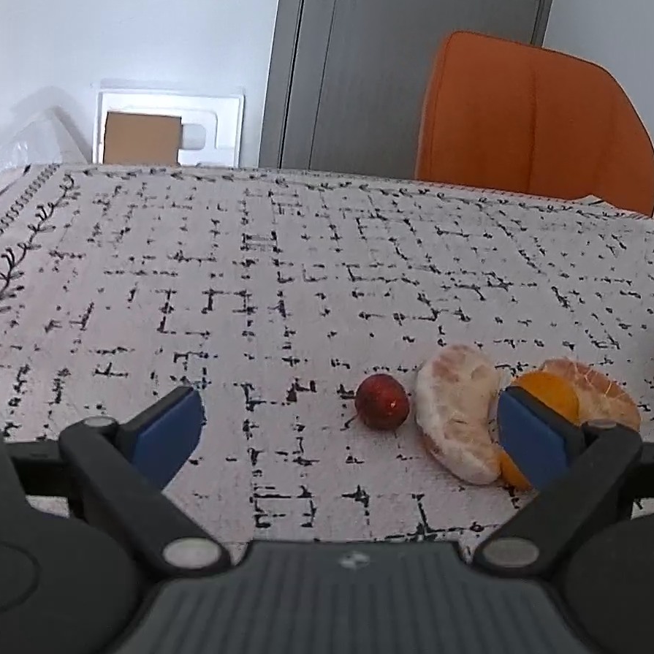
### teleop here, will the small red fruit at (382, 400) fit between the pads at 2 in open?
yes

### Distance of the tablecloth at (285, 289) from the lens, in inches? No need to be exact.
13 in

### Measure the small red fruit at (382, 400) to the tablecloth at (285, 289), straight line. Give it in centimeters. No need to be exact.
12 cm

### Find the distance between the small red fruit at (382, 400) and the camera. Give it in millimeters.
235 mm

